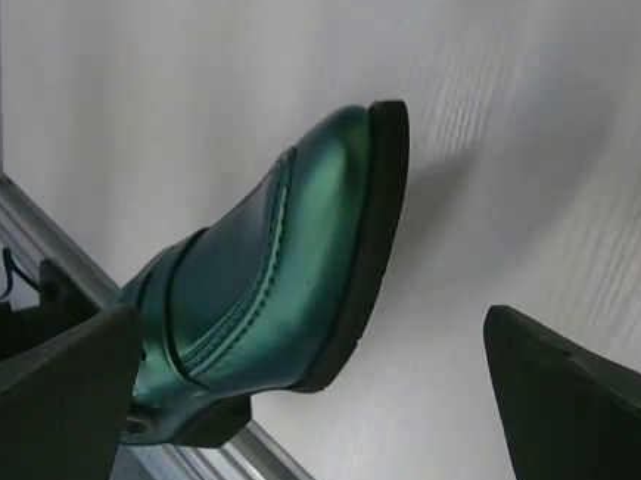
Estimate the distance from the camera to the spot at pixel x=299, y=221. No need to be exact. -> 186 millimeters
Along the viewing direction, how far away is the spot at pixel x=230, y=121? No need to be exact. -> 399 millimeters
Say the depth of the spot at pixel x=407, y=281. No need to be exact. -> 315 millimeters
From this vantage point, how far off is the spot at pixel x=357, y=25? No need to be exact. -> 308 millimeters
